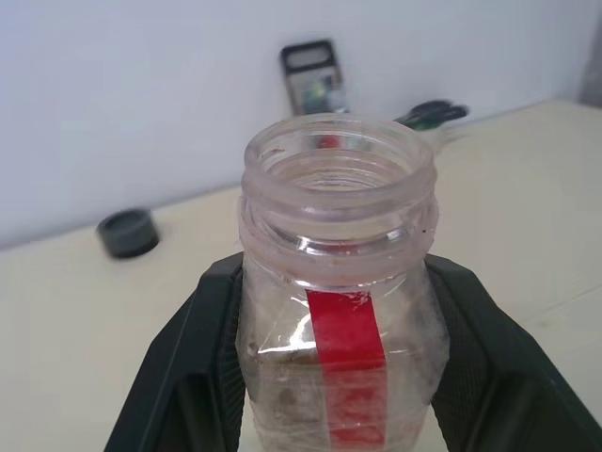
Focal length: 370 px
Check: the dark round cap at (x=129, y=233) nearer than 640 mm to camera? yes
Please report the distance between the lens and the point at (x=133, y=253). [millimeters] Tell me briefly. The point at (x=133, y=253) has a depth from the camera of 430 mm.
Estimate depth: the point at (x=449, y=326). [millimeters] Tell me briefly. The estimated depth of the point at (x=449, y=326) from the camera is 70 mm.
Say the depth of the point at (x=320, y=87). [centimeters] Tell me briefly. The camera is separated from the point at (x=320, y=87) by 53.3 cm.
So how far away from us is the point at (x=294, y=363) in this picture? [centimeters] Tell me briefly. The distance from the camera to the point at (x=294, y=363) is 6.5 cm.
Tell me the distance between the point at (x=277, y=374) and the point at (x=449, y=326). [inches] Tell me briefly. The distance from the point at (x=277, y=374) to the point at (x=449, y=326) is 1.3 in.
